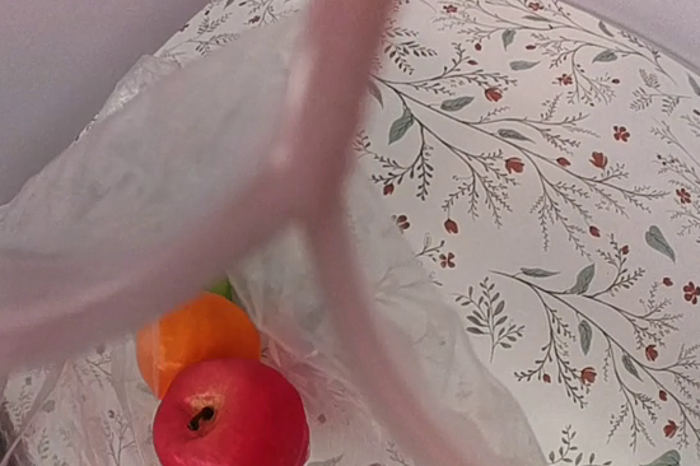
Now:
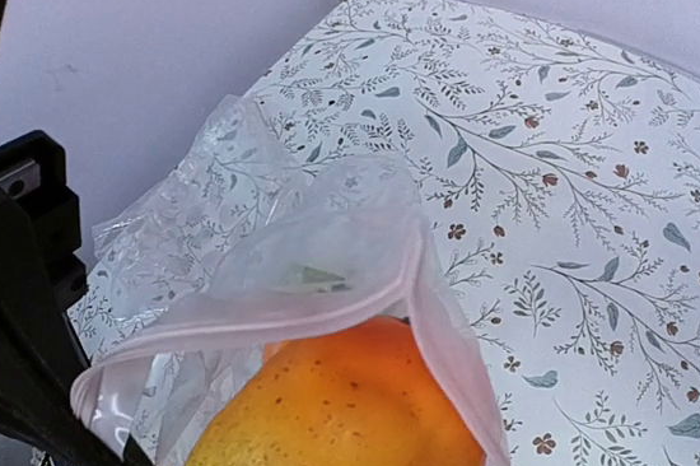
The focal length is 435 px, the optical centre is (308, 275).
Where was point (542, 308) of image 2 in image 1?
[502, 325]
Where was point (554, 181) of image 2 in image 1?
[519, 167]
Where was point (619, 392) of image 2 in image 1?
[588, 427]
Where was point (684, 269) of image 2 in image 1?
[667, 282]
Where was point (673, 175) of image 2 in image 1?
[657, 169]
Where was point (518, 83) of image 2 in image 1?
[478, 47]
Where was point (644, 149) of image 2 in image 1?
[625, 136]
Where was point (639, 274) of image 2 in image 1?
[617, 286]
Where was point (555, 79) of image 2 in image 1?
[522, 46]
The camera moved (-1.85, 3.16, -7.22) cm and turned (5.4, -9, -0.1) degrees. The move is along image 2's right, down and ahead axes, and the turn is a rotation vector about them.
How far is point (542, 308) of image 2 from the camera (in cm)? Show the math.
In image 1: (502, 325)
Lens distortion: too large to triangulate
Depth: about 31.5 cm
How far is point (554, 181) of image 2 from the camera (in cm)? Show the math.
In image 1: (519, 167)
Lens distortion: too large to triangulate
Depth: about 35.1 cm
